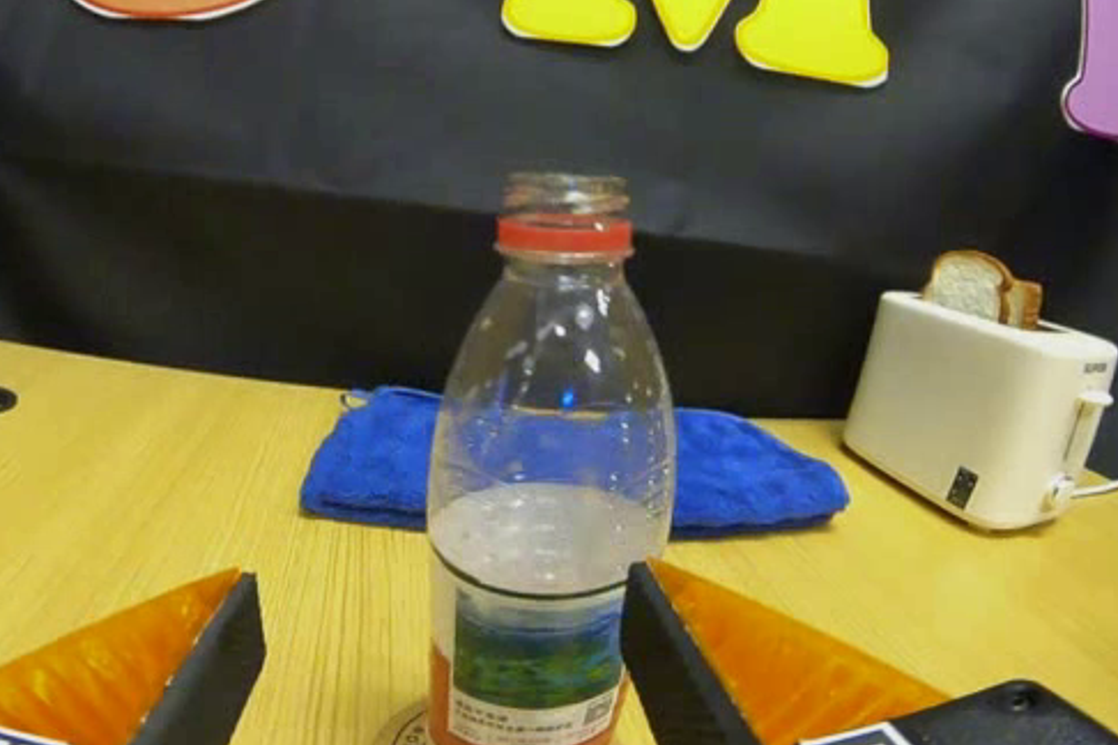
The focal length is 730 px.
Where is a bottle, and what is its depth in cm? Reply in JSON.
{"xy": [548, 502], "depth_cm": 14.9}
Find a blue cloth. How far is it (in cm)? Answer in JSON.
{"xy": [753, 484], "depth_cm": 39.7}
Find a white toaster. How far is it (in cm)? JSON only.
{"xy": [978, 403], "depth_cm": 39.4}
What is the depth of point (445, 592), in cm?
16.2
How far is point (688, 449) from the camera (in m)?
0.442
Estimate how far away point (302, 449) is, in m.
0.459
